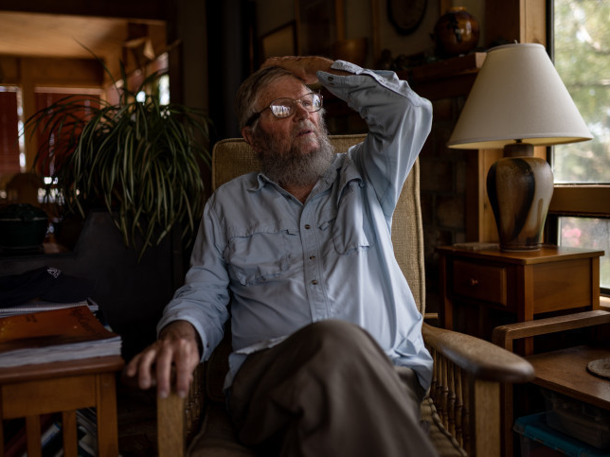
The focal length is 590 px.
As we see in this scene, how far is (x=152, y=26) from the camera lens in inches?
257

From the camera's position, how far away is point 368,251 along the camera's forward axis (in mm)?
1533

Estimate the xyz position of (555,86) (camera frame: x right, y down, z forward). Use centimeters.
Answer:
(74, -42, 173)

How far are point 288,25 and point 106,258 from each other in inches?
86.1

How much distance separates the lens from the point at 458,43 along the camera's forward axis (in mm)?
2140

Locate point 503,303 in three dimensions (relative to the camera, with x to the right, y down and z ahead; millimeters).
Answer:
(619, 233, 1824)

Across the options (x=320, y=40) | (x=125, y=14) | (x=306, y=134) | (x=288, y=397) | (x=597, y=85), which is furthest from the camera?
(x=125, y=14)

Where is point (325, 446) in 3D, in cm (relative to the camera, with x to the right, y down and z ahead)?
(3, 36, 98)

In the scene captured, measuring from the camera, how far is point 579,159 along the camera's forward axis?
209 centimetres

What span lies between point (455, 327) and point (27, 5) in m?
5.48

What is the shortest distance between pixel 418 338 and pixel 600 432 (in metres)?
0.51

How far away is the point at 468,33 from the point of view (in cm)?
213

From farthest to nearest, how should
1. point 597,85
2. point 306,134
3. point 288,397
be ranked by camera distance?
point 597,85 → point 306,134 → point 288,397

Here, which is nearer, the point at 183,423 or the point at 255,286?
the point at 183,423

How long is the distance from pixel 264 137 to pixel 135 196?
785mm

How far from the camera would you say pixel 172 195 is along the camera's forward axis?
230 cm

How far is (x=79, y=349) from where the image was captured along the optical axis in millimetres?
1119

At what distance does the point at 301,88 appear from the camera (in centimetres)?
172

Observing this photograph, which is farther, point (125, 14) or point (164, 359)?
point (125, 14)

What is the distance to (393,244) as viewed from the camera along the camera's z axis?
172 cm

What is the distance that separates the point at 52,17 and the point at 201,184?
512cm

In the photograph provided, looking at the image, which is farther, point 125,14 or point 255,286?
point 125,14

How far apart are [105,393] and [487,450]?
0.75m
